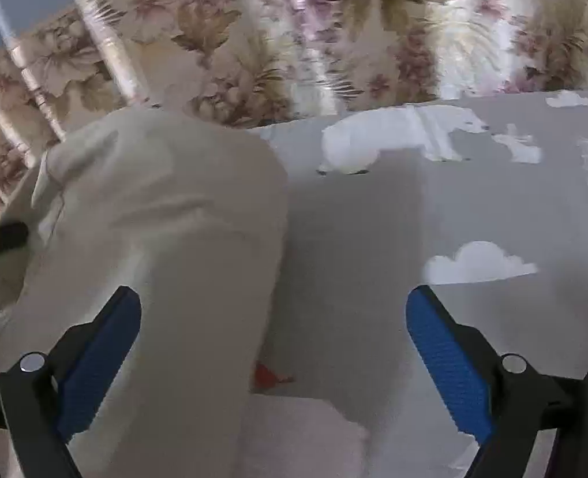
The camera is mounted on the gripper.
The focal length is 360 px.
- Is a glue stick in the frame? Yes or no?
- no
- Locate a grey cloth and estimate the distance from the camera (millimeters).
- x=528, y=200, 242 millimeters
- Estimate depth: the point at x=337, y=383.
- approximately 201 millimeters
